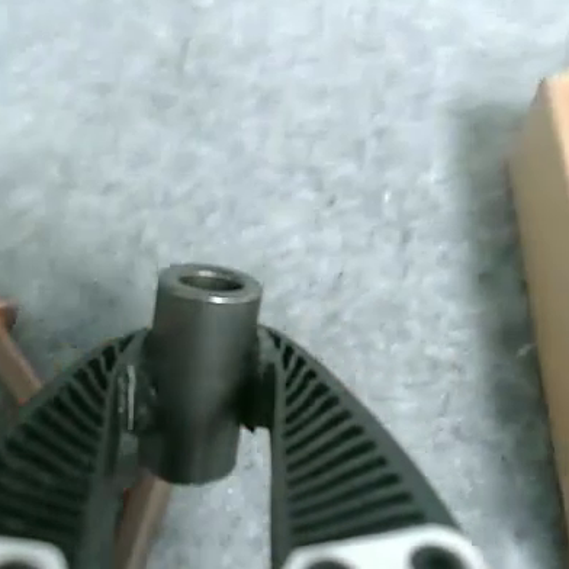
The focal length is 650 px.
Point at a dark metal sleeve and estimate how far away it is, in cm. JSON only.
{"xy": [202, 340], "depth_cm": 11.2}
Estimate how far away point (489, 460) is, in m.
0.179
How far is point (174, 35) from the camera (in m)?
0.278
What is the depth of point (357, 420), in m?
0.098
